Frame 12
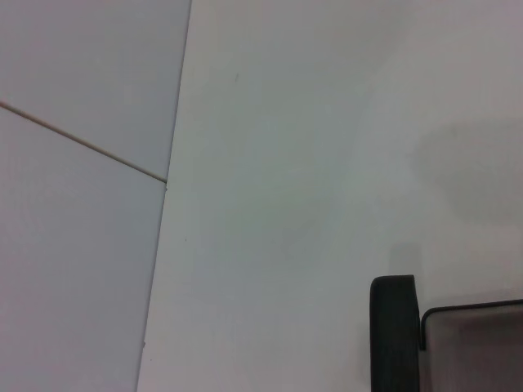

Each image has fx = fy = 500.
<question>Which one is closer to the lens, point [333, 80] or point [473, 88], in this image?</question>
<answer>point [473, 88]</answer>
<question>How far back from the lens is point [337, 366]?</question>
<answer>24.7 cm</answer>
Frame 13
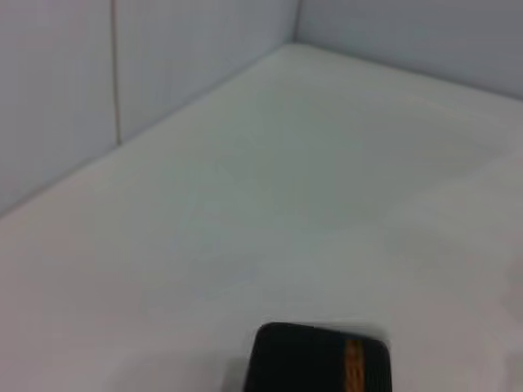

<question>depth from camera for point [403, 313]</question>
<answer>28.1 cm</answer>
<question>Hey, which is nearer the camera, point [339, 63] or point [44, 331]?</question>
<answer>point [44, 331]</answer>
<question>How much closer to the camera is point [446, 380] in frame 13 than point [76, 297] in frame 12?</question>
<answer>8.0 cm</answer>
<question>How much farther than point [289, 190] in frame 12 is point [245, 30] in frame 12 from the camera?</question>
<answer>9.8 cm</answer>
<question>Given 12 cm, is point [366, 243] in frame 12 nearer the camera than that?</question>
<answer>no</answer>
